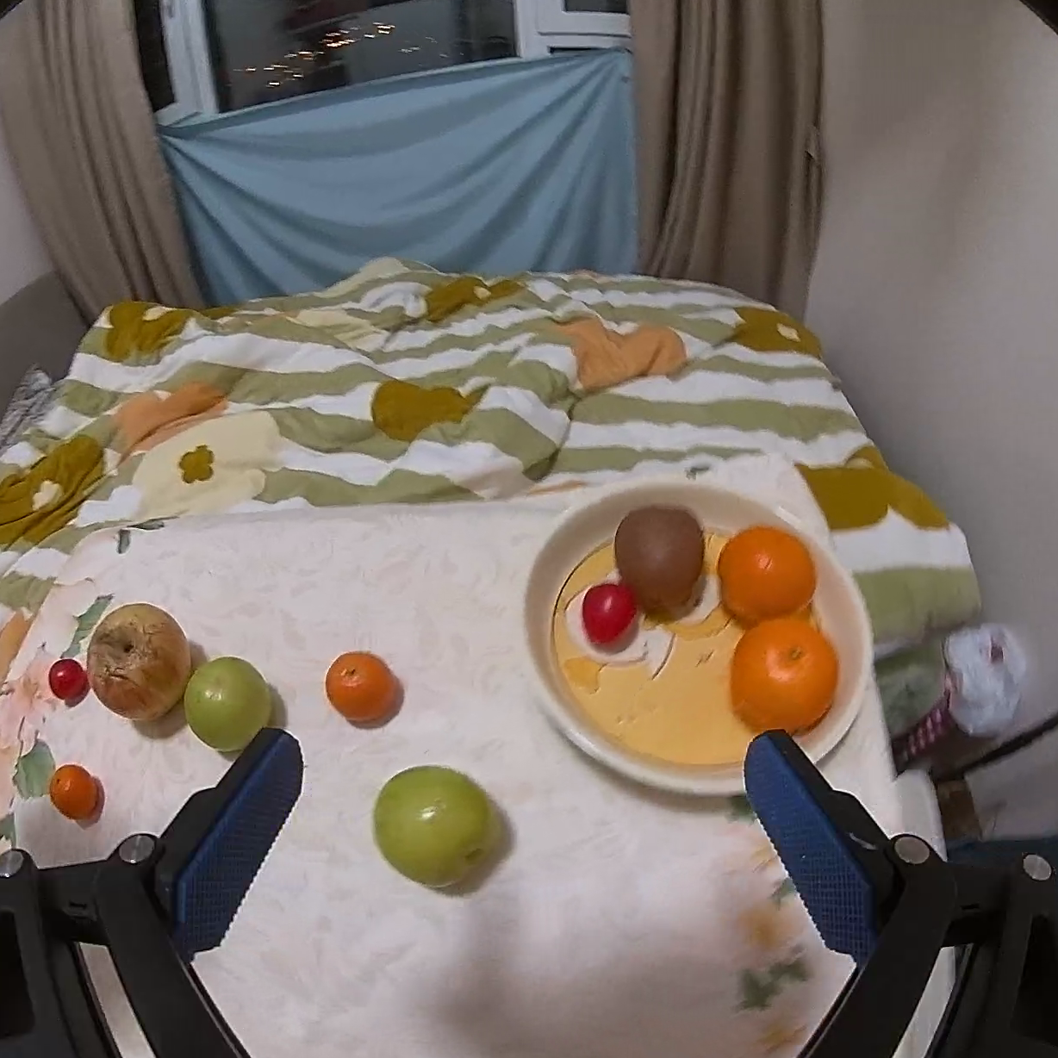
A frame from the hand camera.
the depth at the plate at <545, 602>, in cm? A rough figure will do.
Close to 30 centimetres.
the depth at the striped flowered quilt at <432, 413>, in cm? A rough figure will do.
Close to 71 centimetres.
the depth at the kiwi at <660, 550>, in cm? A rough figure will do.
Close to 28 centimetres.
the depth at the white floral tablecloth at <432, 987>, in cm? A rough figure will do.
Close to 19 centimetres.
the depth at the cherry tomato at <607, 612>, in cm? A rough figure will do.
Close to 28 centimetres.
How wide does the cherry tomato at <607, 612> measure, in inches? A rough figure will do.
1 inch wide.
